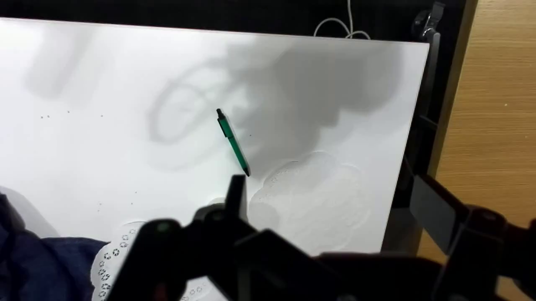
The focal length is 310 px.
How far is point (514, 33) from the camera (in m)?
0.544
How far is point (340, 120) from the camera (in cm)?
56.4
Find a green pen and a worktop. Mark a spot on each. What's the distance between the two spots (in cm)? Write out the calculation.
Green pen: at (233, 142), depth ≈ 54.8 cm
Worktop: at (125, 167), depth ≈ 55.0 cm
Gap across the image ≈ 19.7 cm
Depth gap = 55.0 - 54.8 = 0.2 cm
Distance = sqrt(gap across the image^2 + depth gap^2) = sqrt(19.7^2 + 0.2^2) = 19.7 cm
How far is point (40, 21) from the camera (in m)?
0.441
